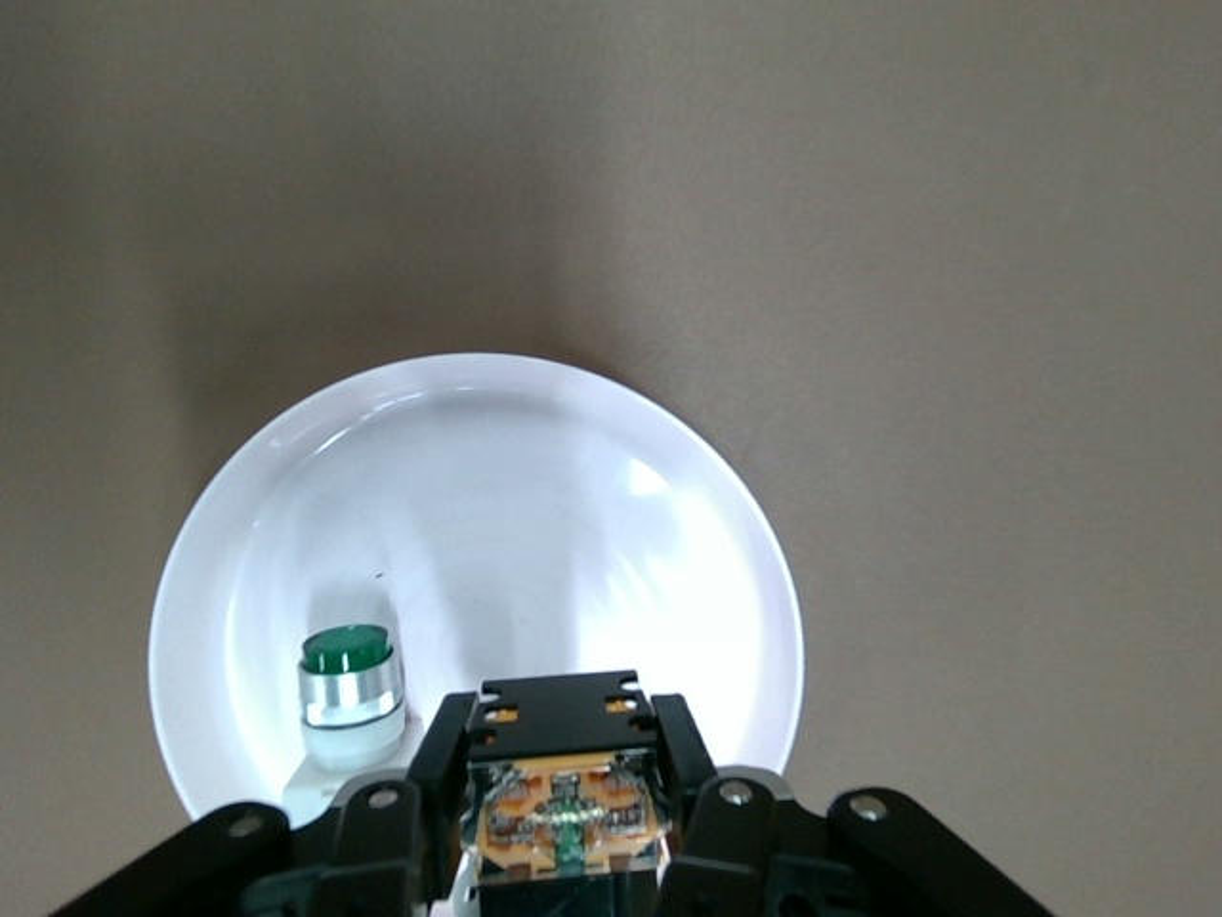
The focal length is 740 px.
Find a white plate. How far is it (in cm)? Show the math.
Location: (510, 511)
Endpoints: (156, 599), (779, 548)
Apparent span = √((779 − 156)² + (599 − 548)²) = 625 px
Real span ≈ 17.3 cm
Depth = focal length × real span ÷ apparent span = 740 × 17.3 ÷ 625 = 20.5 cm
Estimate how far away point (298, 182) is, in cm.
20.6
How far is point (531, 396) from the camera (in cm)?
20.7
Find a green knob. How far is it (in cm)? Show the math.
Location: (354, 648)
Endpoints: (302, 649), (390, 649)
Apparent span = 390 − 302 = 88 px
Real span ≈ 2.3 cm
Depth = focal length × real span ÷ apparent span = 740 × 2.3 ÷ 88 = 19.3 cm
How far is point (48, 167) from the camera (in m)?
0.201
